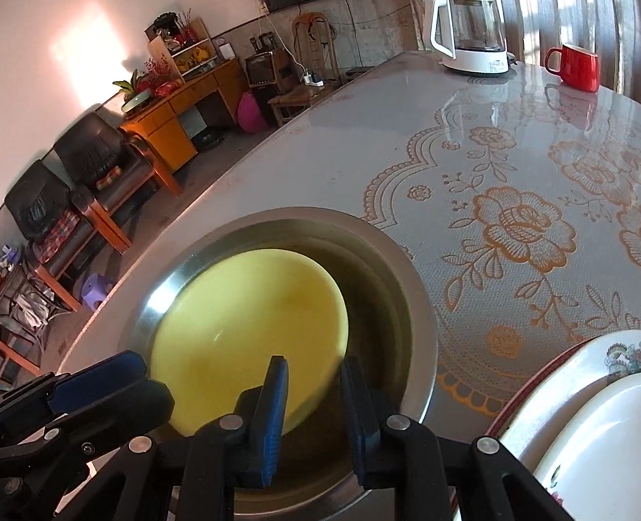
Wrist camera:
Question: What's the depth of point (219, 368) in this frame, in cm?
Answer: The estimated depth of point (219, 368) from the camera is 16 cm.

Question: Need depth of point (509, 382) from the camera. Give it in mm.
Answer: In this image, the depth of point (509, 382) is roughly 129 mm.

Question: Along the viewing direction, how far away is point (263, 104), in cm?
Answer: In this image, the depth of point (263, 104) is roughly 233 cm.

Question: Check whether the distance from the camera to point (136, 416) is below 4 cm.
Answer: no

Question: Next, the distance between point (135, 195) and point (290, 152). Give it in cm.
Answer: The segment joining point (135, 195) and point (290, 152) has a length of 252 cm.

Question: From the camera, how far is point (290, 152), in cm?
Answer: From the lens, point (290, 152) is about 35 cm away.

